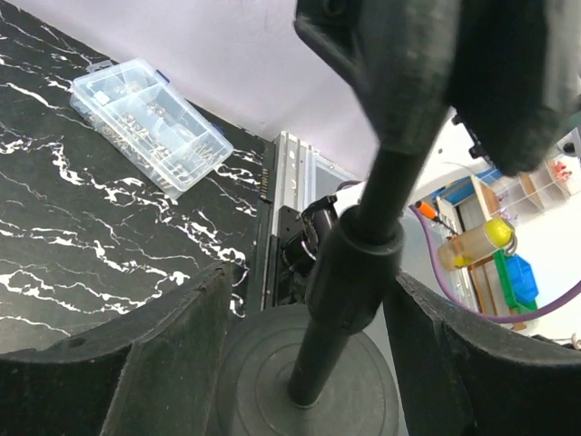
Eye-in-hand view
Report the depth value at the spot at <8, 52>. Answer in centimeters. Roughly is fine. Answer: Roughly 54 cm.
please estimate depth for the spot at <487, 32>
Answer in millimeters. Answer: Roughly 62 mm.
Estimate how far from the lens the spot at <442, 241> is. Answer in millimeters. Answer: Roughly 997 mm.
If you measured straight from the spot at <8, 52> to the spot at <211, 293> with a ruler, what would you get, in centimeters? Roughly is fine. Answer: Roughly 60 cm.
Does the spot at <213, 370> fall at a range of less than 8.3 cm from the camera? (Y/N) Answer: N.
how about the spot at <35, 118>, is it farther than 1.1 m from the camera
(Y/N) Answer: N.
